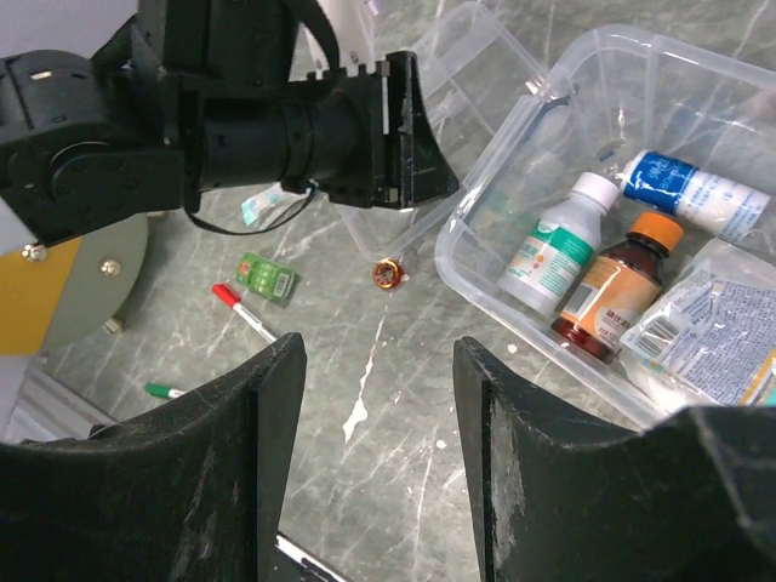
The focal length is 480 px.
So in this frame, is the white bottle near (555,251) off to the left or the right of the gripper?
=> right
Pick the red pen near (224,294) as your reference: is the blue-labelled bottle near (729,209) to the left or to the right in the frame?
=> right
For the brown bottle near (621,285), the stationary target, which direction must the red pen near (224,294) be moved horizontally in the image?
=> right
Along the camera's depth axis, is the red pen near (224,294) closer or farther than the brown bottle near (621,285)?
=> farther
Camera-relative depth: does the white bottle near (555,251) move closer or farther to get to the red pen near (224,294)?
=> farther
